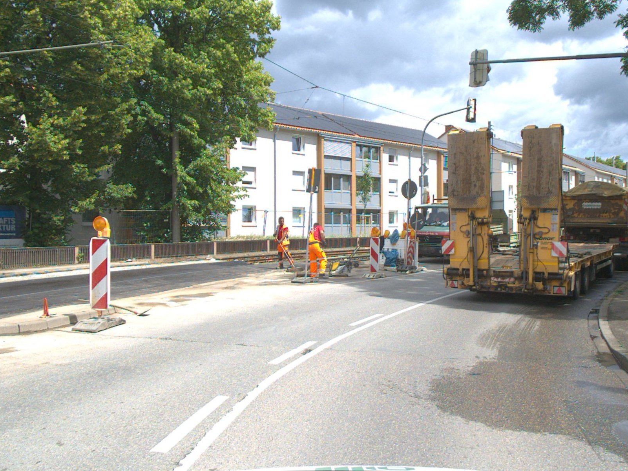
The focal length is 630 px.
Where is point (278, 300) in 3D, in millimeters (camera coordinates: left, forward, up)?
(716, 13002, -1277)

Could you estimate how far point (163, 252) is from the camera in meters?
26.5

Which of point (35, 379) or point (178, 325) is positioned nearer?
point (35, 379)

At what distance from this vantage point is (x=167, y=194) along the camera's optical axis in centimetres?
3237

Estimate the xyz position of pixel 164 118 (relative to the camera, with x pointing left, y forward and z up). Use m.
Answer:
(6.72, 28.65, 4.99)

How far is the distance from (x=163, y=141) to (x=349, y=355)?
86.5 ft

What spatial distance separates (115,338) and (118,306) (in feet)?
7.65

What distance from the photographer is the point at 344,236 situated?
41304mm

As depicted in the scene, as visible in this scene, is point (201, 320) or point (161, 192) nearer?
point (201, 320)

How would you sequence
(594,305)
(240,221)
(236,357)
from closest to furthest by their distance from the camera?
1. (236,357)
2. (594,305)
3. (240,221)

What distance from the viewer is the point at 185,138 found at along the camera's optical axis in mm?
30829

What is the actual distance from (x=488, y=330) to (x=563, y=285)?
11.2 feet

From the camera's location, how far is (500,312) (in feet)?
37.9

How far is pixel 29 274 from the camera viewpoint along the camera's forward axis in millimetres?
18765

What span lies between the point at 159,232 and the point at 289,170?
17608 millimetres

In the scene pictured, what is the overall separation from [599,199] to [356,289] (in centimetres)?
1129

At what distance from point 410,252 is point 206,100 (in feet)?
51.8

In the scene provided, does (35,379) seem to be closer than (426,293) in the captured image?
Yes

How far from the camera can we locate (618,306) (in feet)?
38.4

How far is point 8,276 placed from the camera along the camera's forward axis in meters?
18.0

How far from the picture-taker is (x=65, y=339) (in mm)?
8767

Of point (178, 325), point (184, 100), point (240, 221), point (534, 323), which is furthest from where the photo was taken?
point (240, 221)

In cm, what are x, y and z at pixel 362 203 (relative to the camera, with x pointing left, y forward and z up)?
(-403, 5227, 255)
